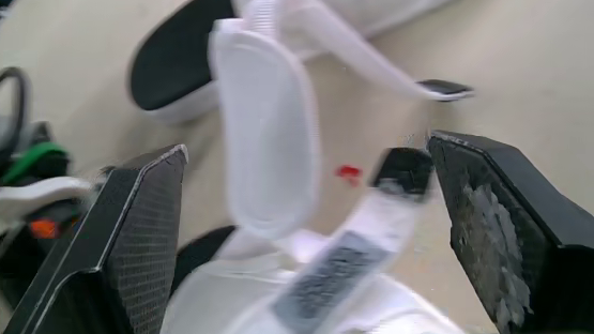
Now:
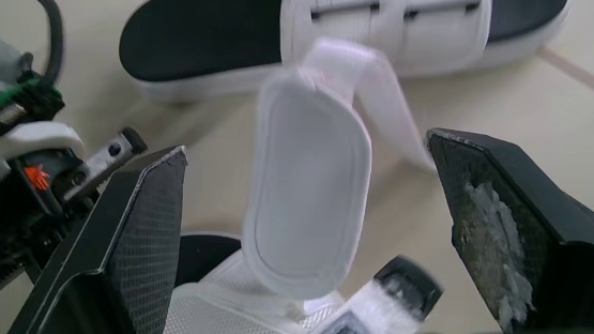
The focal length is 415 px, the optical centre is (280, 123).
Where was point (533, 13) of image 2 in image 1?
out of view
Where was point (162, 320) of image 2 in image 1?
on the gripper
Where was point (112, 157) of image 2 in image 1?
hidden
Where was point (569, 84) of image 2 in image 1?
out of view
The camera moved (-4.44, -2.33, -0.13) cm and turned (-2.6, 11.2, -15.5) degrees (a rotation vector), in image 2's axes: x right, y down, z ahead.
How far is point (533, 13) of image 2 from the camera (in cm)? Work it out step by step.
Match in image 1: out of view, so can't triangulate
Estimated depth ≈ 20.0 cm
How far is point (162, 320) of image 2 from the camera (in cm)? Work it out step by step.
Match in image 1: it moves with the camera, so can't triangulate
Estimated depth ≈ 7.8 cm
